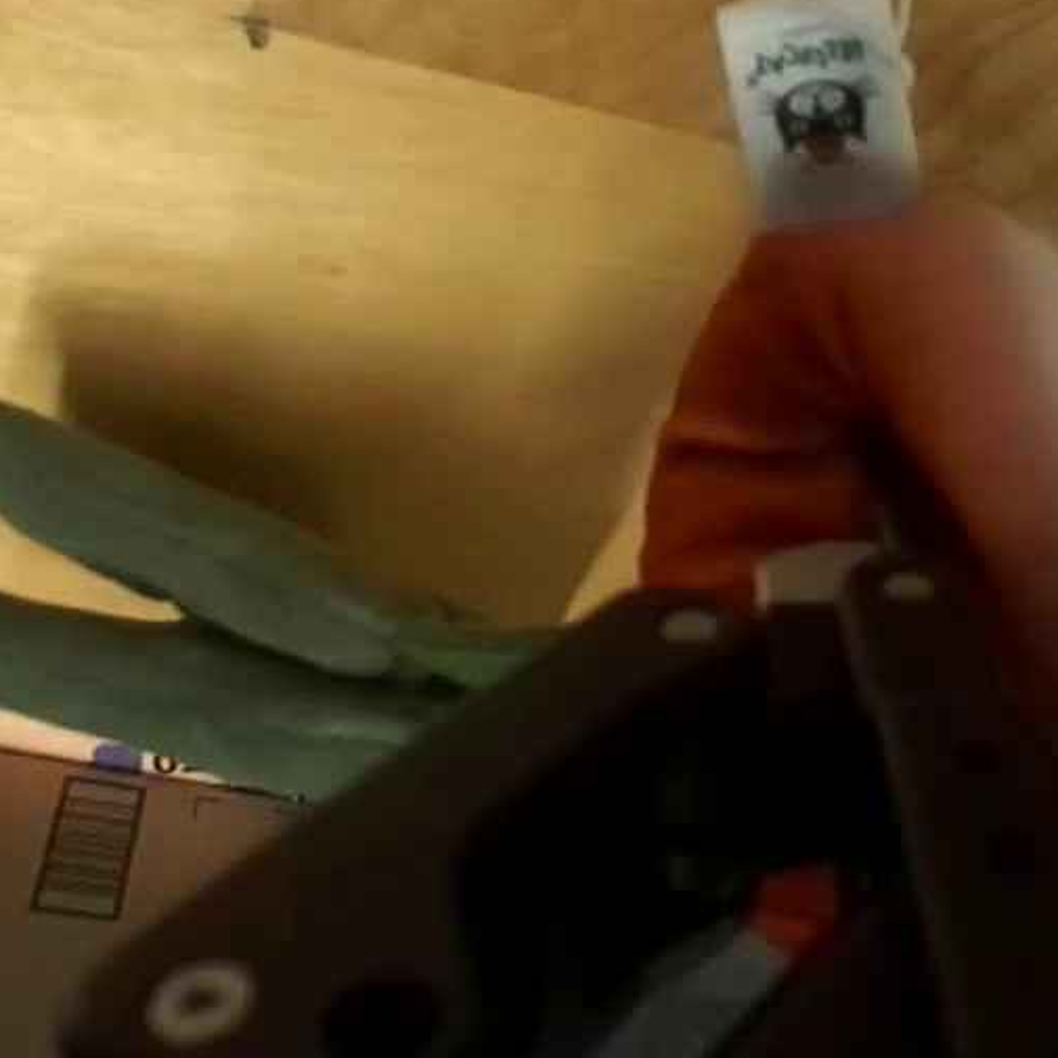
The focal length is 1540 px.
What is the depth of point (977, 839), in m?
0.090
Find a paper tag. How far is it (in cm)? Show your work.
Position in the image: (807, 45)
Endpoints: (736, 121), (911, 89)
Size in pixels = sqrt((911 - 736)^2 + (121 - 89)^2) = 178 px
Actual size: about 2.0 cm
Depth = focal length * actual size / size in pixels = 1540 * 2.0 / 178 = 17.3 cm
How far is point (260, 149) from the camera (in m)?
0.237
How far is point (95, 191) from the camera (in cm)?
23.7
